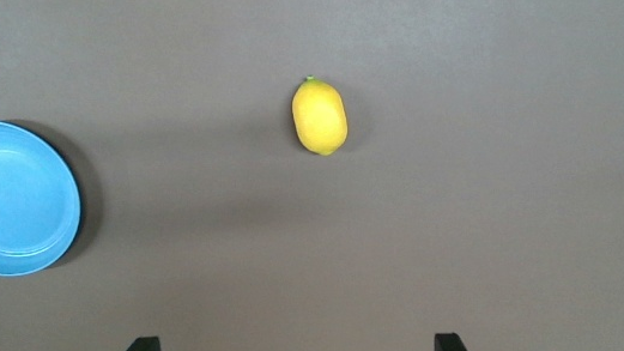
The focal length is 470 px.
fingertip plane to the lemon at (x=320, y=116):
36.5 centimeters
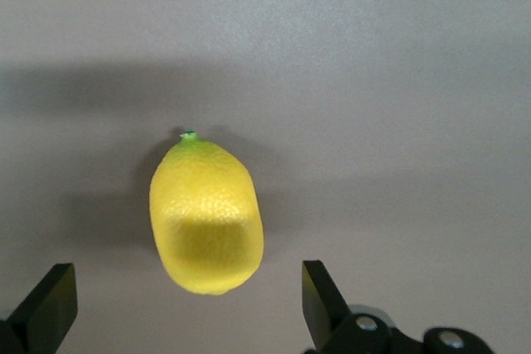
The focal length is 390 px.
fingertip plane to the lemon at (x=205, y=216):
2.8 centimeters
